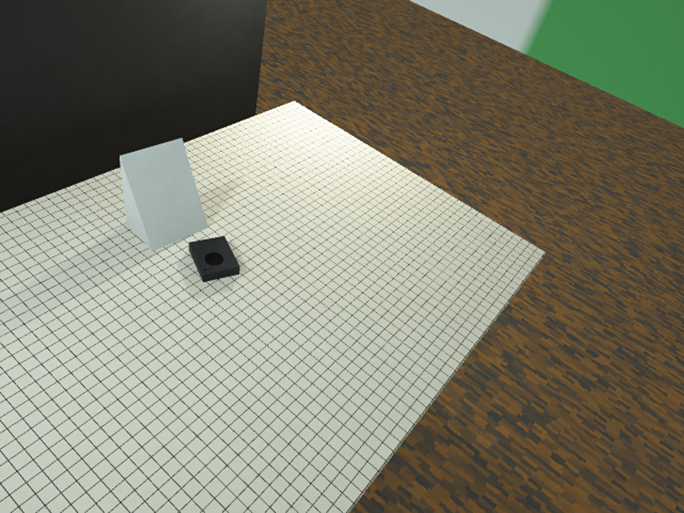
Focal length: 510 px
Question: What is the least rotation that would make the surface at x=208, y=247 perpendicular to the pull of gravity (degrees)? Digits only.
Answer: 1

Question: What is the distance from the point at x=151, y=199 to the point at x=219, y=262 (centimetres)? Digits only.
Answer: 17.4

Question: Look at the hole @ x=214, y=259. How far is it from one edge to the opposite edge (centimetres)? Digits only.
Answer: 3.6

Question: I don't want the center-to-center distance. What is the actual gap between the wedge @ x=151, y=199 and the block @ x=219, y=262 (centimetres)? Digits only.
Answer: 3.4

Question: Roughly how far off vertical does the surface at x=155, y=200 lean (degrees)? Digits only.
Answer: 30

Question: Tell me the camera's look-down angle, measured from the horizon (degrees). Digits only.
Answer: 43

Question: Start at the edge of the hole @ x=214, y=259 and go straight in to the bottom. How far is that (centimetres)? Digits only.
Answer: 1.9

